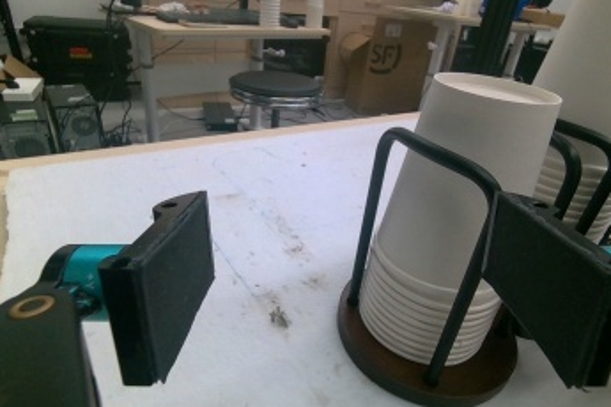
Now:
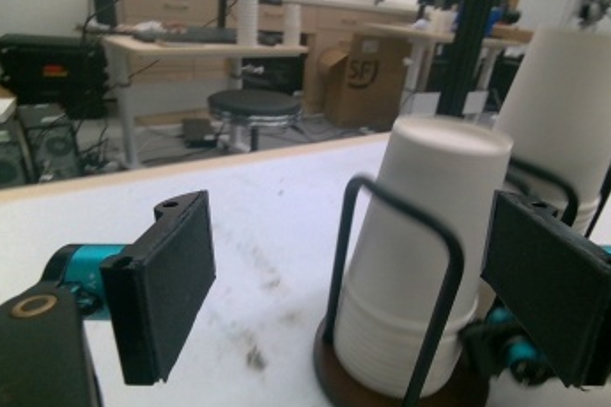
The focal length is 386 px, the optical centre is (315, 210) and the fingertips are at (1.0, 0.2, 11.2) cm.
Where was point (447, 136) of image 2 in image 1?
[490, 90]
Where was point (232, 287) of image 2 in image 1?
[256, 251]
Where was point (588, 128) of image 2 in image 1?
out of view
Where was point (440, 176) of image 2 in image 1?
[483, 128]
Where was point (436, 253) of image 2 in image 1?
[476, 210]
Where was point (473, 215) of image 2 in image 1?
[518, 169]
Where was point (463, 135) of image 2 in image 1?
[507, 90]
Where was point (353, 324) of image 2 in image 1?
[379, 289]
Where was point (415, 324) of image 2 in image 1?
[444, 290]
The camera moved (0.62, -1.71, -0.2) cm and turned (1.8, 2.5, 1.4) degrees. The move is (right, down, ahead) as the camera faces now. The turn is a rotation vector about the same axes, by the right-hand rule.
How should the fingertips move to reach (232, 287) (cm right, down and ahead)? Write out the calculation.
Match in image 1: (256, 251)
Lens distortion: small
Without the rotation = (256, 251) rotated by (-1.8, -2.5, -1.4) degrees = (240, 265)
Parallax in y = 265 - 287 = -22 px
Pixels from centre = 265 - 210 = 55 px
Depth = (focal length * move down - pixels from centre * move ahead) / parallax = (386 * (-1.71) - 55 * (-0.2)) / (-22) = (-660.06 - (-11)) / (-22) = -649.06 / (-22) = 29.5 cm
Right of the camera = (x - centre x) * depth / focal length = (232 - 315) * 29.5 / 386 = -6.3 cm
Down from the camera = (y - centre y) * depth / focal length = (287 - 210) * 29.5 / 386 = 5.9 cm
Offset = (right, down, depth) - fingertips = (-6.3, 5.9, 29.5) - (1.0, 0.2, 11.2) = (-7.3, 5.7, 18.3) cm
Between the fingers? no
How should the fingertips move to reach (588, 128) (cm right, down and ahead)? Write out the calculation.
Match in image 1: out of view, so can't triangulate
Depth ~ 19.8 cm
Right of the camera ~ 14.2 cm
Down from the camera ~ -4.3 cm
Offset = (right, down, depth) - fingertips = (14.2, -4.3, 19.8) - (1.0, 0.2, 11.2) = (13.2, -4.5, 8.6) cm
Between the fingers? no
